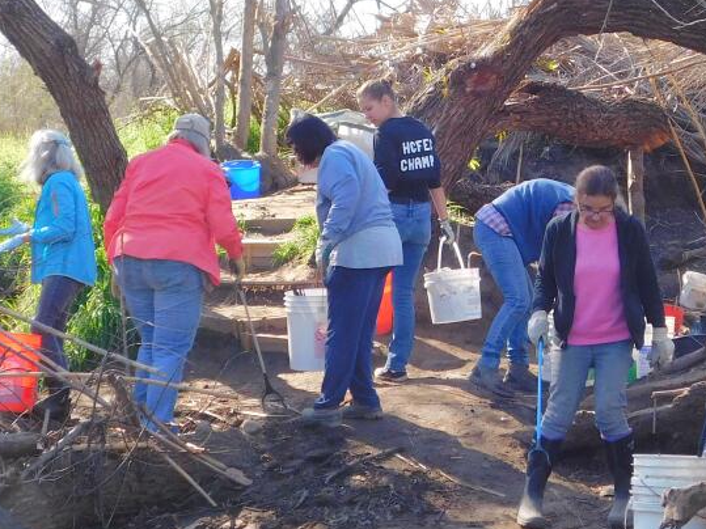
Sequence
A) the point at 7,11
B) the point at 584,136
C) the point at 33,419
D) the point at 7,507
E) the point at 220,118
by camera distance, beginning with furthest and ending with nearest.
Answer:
the point at 220,118 → the point at 584,136 → the point at 7,11 → the point at 33,419 → the point at 7,507

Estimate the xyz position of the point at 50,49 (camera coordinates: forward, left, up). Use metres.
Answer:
(8.85, 2.08, 1.48)

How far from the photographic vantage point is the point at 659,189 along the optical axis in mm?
11675

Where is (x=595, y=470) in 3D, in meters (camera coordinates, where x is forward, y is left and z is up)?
(6.88, -1.34, -1.14)

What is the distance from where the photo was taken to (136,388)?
265 inches

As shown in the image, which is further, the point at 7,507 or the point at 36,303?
the point at 36,303

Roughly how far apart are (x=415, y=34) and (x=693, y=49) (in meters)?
4.36

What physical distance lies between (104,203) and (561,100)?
12.4 feet

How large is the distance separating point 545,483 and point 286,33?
7.47 meters

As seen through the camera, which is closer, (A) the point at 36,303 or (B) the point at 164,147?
(B) the point at 164,147

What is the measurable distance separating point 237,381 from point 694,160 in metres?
5.04

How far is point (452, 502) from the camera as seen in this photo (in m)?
6.24

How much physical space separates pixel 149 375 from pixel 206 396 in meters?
1.27

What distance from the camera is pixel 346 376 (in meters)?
6.85

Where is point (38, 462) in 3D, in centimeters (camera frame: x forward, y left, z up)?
(603, 149, -95)

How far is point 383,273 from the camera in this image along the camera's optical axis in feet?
22.6

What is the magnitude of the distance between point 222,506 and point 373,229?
166 centimetres

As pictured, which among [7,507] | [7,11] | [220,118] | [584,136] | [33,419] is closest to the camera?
[7,507]

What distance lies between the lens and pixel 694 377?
6819mm

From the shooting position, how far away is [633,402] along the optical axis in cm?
693

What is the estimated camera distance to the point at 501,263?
25.2ft

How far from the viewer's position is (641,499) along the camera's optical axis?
4880mm

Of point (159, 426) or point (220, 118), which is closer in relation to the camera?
point (159, 426)
